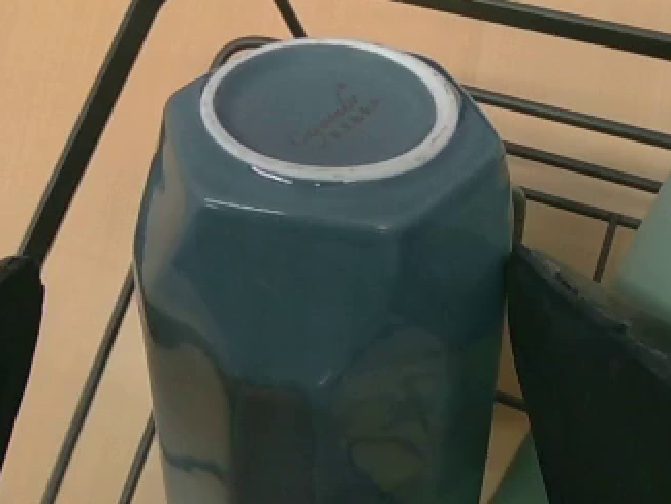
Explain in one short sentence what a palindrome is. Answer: A palindrome is a word or phrase that reads the same forwards and backwards.
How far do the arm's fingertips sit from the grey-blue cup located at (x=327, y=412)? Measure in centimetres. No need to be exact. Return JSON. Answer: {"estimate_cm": 3}
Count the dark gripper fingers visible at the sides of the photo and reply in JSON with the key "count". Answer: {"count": 2}
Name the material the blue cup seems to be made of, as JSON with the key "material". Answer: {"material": "glazed ceramic"}
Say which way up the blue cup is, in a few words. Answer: upside down
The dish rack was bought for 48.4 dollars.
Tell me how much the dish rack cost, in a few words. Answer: 48.4 dollars
